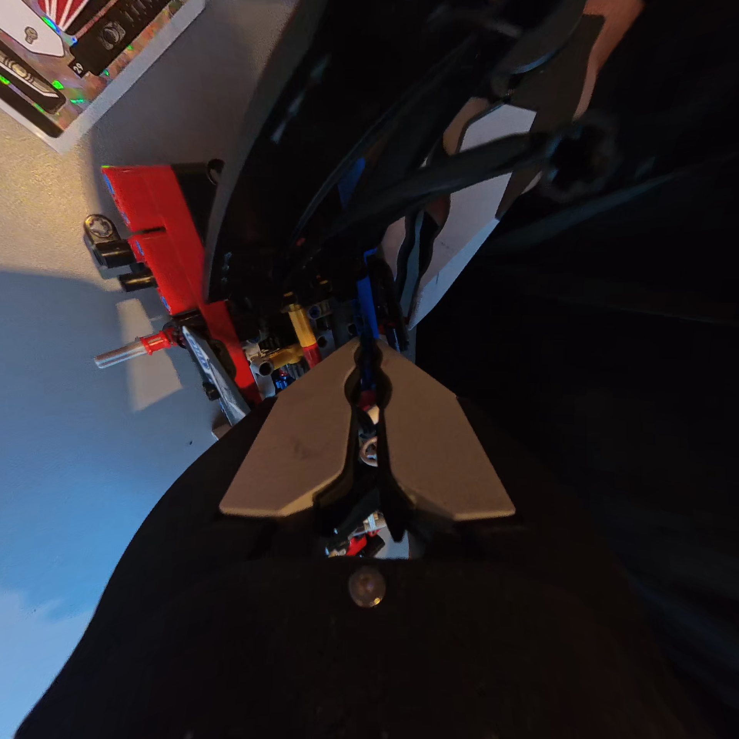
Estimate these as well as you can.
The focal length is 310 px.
**Note to self: check how much farther the tabletop at 80,440 is from the camera than the point at 503,443.**
Roughly 44 millimetres

**Estimate the camera's range to the point at 160,15.**
Roughly 111 millimetres

**Quick sanity check: the point at 69,567 more than 60 millimetres out from the camera? Write 1 for yes and 0 for no.**
1

**Which one is closer to the lens, the point at 504,168 or the point at 646,129, in this image?**
The point at 504,168

